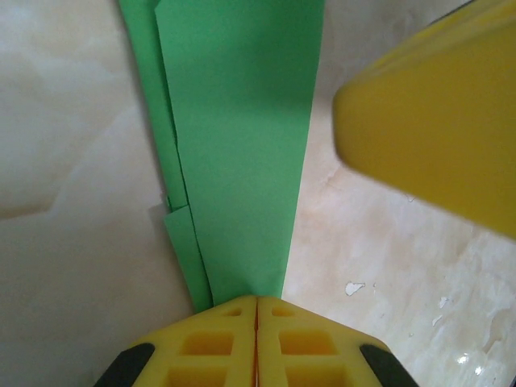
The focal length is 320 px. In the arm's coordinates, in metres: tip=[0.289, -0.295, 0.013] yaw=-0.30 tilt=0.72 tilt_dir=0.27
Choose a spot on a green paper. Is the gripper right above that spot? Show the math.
Green paper: at (178, 222)
Where the gripper would land: (252, 310)
Offset right in the image ≈ -0.024 m
Offset up in the image ≈ 0.029 m
Image right, in the arm's axes = (cos(yaw), sin(yaw)) = (cos(-0.30), sin(-0.30)) = (0.955, -0.296)
Image up, in the arm's axes = (-sin(yaw), cos(yaw)) = (0.296, 0.955)
Move = offset right × image right + offset up × image up = -0.024 × (0.955, -0.296) + 0.029 × (0.296, 0.955) = (-0.014, 0.035) m
New position = tip + move = (0.289, -0.295) + (-0.014, 0.035) = (0.275, -0.260) m
Distance to move = √((-0.014)² + 0.035²) = 0.038 m
Lined up (within 0.02 m)? 0.038 ≥ 0.02, so no
